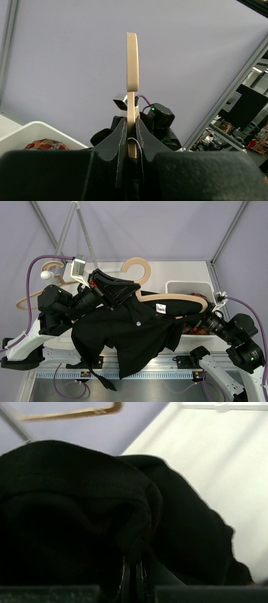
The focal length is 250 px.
Let me know whether the point at column 256, row 468 is farther from the camera than 35 cm. (Y/N)

Y

Let me know whether the point at column 238, row 511 is farther from the camera than 30 cm. (Y/N)

Y

Let me know whether the point at column 242, row 519 is farther from the camera than 110 cm. (Y/N)

N

Let me know whether the point at column 250, row 528 is farther from the camera than 40 cm. (Y/N)

Y

Let me know whether the point at column 206, row 452 is farther from the camera than 100 cm. (Y/N)

N

Let me know whether the point at column 151, row 565 is farther from the camera than 5 cm. (Y/N)

Y

